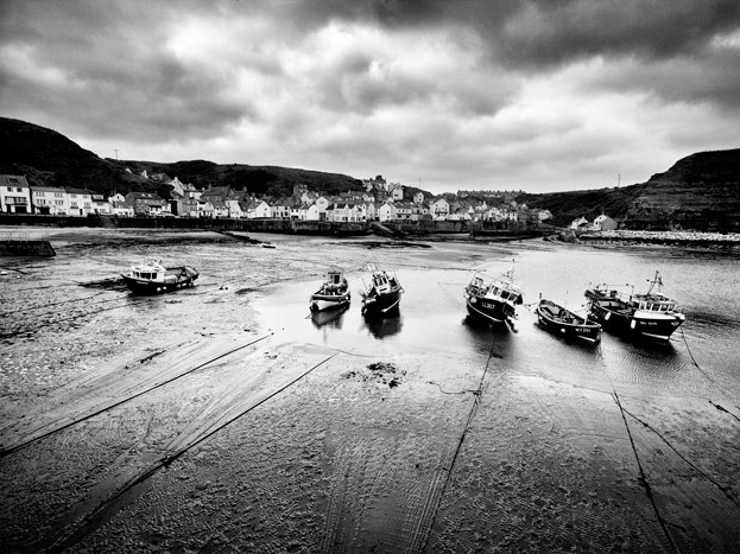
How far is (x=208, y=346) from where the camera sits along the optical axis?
1576 cm

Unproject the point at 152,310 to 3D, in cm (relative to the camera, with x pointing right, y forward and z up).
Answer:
(-1271, 2163, -196)

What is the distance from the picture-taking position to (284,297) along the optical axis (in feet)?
86.4

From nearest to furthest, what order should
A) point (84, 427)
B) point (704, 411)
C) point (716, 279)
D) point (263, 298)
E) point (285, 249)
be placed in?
point (84, 427) → point (704, 411) → point (263, 298) → point (716, 279) → point (285, 249)

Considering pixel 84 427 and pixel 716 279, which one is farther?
pixel 716 279

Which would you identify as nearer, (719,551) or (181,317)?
(719,551)

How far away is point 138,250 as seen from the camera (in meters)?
50.5

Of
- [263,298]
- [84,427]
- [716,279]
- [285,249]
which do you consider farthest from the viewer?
[285,249]

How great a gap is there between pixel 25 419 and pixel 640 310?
26158 millimetres

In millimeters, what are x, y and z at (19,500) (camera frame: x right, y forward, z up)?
(-6858, 7308, -4383)

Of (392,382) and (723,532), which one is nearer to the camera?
(723,532)

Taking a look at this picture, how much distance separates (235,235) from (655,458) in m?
80.5

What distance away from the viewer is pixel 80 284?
2792cm

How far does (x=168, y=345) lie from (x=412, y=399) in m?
10.8

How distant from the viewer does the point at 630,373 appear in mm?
15107

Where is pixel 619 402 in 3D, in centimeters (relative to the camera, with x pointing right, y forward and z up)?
(863, 1226, -436)

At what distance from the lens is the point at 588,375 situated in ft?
48.0

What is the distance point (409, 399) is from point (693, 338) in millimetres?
18584

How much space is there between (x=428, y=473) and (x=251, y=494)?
389 centimetres

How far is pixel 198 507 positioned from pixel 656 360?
63.6ft

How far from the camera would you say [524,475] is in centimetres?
850

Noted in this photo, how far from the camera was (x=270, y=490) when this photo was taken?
774cm

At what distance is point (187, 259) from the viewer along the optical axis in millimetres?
44641
